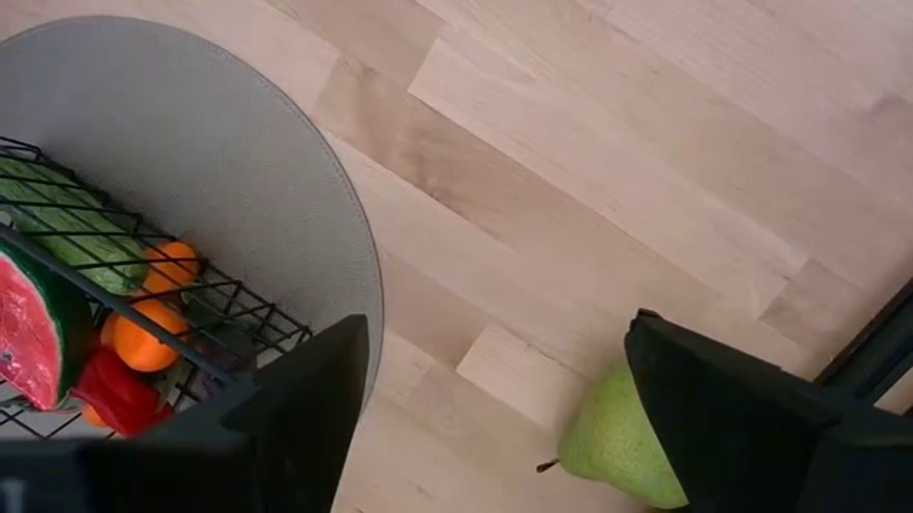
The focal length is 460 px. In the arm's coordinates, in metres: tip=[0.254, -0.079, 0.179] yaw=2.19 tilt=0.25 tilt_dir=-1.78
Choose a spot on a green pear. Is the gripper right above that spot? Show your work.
Green pear: at (621, 442)
Where the gripper would land: (527, 230)
Error right in the image ~ 0.054 m
Error up in the image ~ -0.106 m
Image right, in the arm's axes = (cos(yaw), sin(yaw)) = (cos(2.19), sin(2.19)) = (-0.580, 0.814)
Image up, in the arm's axes = (-sin(yaw), cos(yaw)) = (-0.814, -0.580)
Move = error right * image right + error up * image up = 0.054 * (-0.580, 0.814) + (-0.106) * (-0.814, -0.580) = (0.055, 0.105) m
Goal = tip + move = (0.254, -0.079) + (0.055, 0.105) = (0.309, 0.026) m
Distance to move = sqrt(0.055**2 + 0.105**2) = 0.119 m
Lined up (within 0.02 m)? 0.119 >= 0.02, so no
